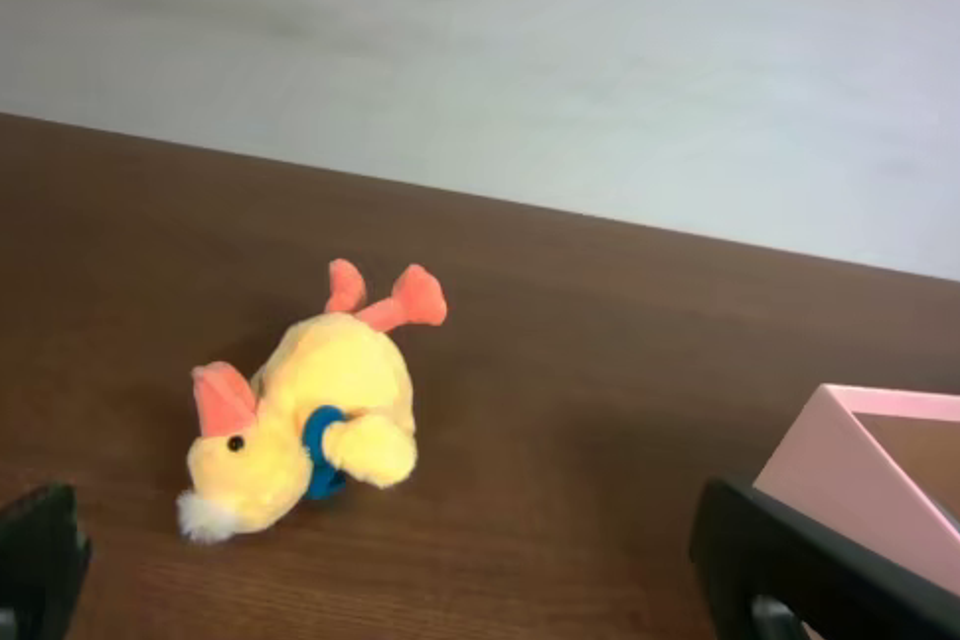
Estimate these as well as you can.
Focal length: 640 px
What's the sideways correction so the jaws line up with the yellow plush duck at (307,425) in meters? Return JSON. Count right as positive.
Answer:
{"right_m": -0.037}
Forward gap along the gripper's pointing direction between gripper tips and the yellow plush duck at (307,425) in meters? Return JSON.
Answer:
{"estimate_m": 0.145}
